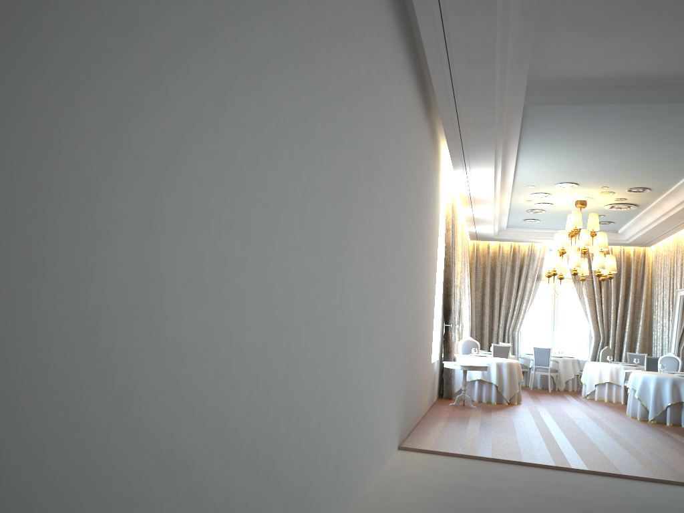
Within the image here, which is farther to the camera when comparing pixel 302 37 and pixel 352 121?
pixel 352 121

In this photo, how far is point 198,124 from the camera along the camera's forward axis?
197cm

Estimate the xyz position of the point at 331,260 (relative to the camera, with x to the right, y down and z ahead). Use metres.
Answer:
(-0.06, 0.03, 3.66)

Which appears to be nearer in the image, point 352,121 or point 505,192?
point 352,121

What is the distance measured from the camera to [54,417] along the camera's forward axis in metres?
1.38

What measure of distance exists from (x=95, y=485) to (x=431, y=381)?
9231 millimetres

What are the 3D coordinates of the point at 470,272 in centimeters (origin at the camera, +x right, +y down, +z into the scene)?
(386, 47, 1778)

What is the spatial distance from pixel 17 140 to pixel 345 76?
2.79m

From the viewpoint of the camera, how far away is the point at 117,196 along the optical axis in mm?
1572

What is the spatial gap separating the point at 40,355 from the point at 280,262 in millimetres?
1517

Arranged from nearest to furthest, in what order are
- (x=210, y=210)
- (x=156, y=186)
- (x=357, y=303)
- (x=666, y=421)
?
(x=156, y=186), (x=210, y=210), (x=357, y=303), (x=666, y=421)

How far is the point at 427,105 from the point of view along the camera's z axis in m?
8.01

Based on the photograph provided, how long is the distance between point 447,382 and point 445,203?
139 inches

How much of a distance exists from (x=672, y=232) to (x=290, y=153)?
14.0 m

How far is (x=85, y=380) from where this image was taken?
4.86 ft

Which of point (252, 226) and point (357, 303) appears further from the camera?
point (357, 303)

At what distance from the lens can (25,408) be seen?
129 cm

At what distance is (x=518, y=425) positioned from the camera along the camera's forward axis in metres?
8.93

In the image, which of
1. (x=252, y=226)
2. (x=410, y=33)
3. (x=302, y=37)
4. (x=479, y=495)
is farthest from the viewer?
(x=410, y=33)

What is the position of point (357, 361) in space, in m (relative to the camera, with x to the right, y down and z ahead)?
(0.12, 0.80, 4.50)

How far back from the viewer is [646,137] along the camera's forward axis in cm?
853

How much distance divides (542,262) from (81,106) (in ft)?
56.8

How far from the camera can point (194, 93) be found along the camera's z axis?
1.93 m
